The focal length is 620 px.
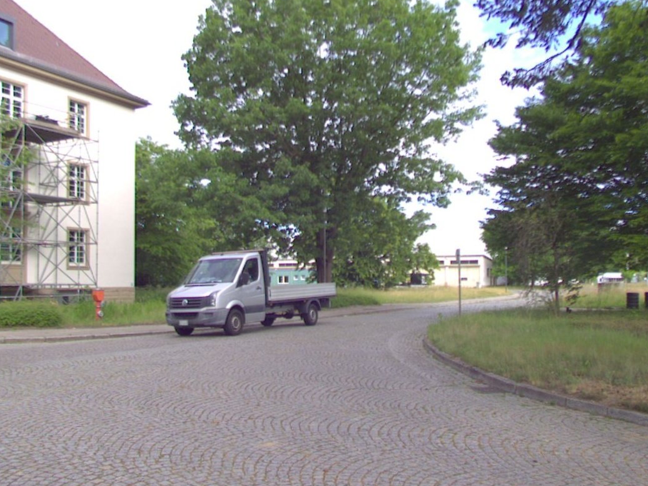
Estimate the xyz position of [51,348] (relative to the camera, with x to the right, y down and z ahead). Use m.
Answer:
(-6.87, 2.58, 15.46)

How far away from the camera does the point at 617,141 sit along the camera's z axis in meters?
20.2

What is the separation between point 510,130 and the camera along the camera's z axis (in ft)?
82.4

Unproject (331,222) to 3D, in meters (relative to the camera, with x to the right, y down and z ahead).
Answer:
(0.41, -1.07, 33.76)

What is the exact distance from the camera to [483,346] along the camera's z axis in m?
13.5

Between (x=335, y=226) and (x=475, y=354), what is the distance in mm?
22861

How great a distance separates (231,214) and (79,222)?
34.9 feet

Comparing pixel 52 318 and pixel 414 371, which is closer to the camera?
pixel 414 371

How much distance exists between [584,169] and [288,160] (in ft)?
46.6

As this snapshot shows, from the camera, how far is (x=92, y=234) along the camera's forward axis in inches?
1364

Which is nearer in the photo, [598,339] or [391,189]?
[598,339]

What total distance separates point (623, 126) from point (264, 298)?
13.0 m

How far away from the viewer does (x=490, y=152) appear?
26.2 metres

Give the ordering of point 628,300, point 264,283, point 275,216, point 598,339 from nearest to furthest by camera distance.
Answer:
1. point 598,339
2. point 264,283
3. point 275,216
4. point 628,300

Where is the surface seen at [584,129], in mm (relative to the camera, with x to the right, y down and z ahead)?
(8373, -3534, 20497)

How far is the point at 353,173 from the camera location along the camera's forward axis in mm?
33019

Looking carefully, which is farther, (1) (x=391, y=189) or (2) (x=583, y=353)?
(1) (x=391, y=189)

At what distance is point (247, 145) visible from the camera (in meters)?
30.9

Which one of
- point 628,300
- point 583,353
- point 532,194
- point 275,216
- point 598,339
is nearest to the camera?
point 583,353

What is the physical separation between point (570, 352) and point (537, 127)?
1403cm

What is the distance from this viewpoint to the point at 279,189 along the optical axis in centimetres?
2925

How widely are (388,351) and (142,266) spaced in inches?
1598

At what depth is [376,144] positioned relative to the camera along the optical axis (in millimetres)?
32950
